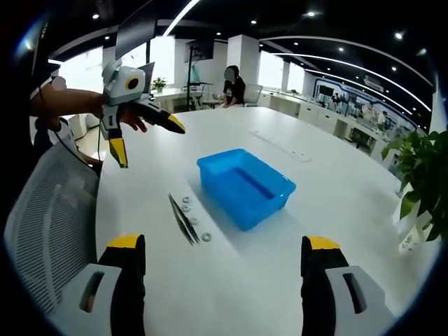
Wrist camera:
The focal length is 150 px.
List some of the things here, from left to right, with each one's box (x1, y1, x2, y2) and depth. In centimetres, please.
green potted plant: [153, 77, 167, 92], 236.0 cm
metal tweezers: [169, 194, 200, 246], 23.0 cm
black monitor: [184, 40, 214, 62], 141.0 cm
blue plastic bin: [197, 149, 296, 231], 30.6 cm
metal nut: [202, 233, 211, 242], 21.3 cm
gray mesh chair: [244, 84, 263, 107], 225.8 cm
black monitor: [319, 85, 334, 97], 338.7 cm

